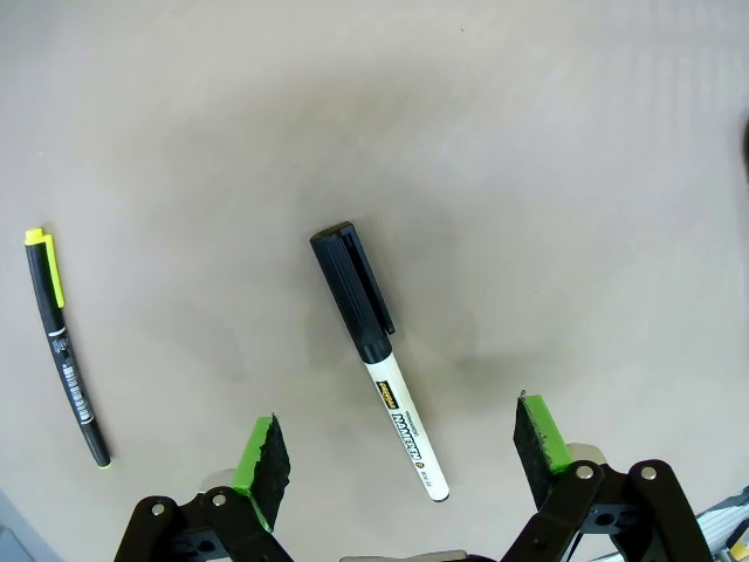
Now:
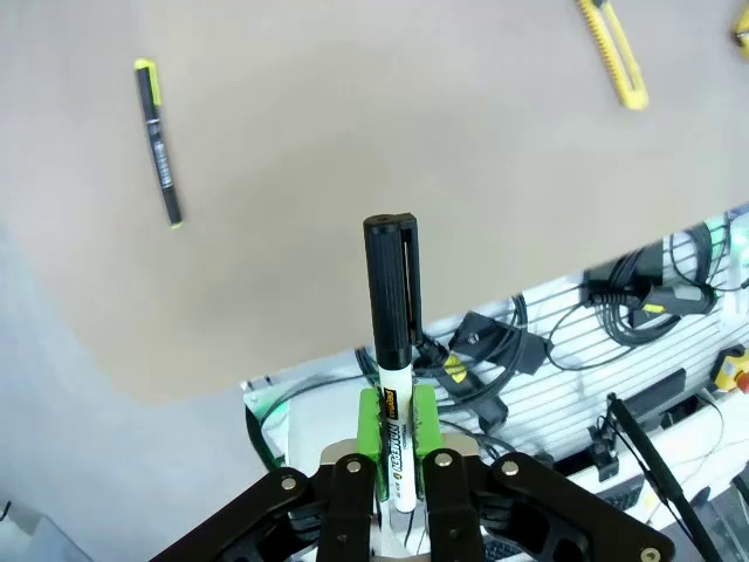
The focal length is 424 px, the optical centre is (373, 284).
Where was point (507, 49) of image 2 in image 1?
[652, 302]
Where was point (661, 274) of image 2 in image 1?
hidden
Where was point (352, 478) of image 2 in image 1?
on the gripper
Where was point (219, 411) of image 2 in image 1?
hidden
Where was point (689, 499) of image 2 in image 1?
out of view
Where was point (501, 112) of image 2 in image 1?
[611, 398]
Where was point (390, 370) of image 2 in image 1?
moved
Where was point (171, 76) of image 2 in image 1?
[74, 269]
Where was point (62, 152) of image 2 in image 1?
out of view
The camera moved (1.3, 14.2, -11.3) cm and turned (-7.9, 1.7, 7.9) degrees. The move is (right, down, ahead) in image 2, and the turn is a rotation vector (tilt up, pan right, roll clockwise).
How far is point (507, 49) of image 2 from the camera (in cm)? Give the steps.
Match in image 1: (652, 302)
Lens distortion: too large to triangulate
Depth by eye ≈ 26.6 cm
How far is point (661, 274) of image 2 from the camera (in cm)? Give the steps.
Match in image 1: hidden, so can't triangulate
Depth by eye ≈ 52.8 cm
